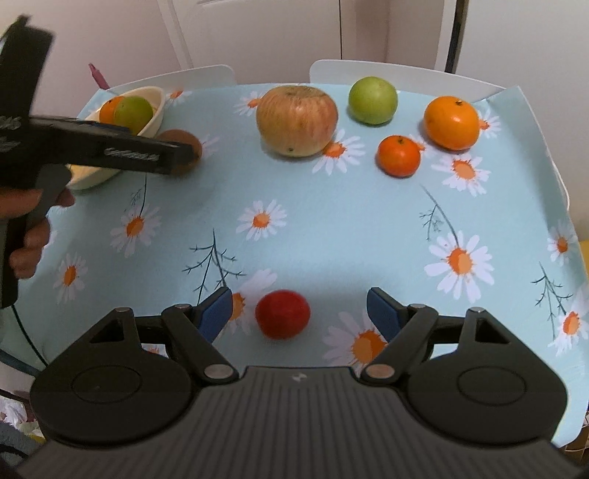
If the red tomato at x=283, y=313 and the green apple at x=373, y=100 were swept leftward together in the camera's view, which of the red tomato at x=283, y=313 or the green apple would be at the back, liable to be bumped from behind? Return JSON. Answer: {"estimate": "the green apple"}
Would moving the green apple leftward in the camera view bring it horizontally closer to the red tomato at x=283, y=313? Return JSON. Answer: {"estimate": "yes"}
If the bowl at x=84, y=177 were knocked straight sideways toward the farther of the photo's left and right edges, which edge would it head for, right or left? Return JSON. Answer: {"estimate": "right"}
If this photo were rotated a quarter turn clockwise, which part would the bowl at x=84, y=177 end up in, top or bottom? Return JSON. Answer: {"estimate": "top"}
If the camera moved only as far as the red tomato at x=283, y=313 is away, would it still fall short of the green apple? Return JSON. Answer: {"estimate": "yes"}
